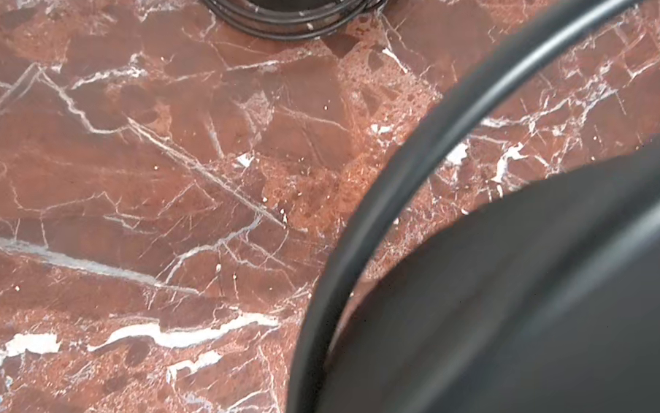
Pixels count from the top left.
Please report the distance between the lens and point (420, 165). roughly 8.3 centimetres
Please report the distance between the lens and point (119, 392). roughly 31.9 centimetres
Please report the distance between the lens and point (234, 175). roughly 36.9 centimetres
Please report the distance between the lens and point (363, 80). roughly 41.2 centimetres
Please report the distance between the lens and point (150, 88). roughly 37.4 centimetres
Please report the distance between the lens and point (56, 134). roughly 35.2 centimetres
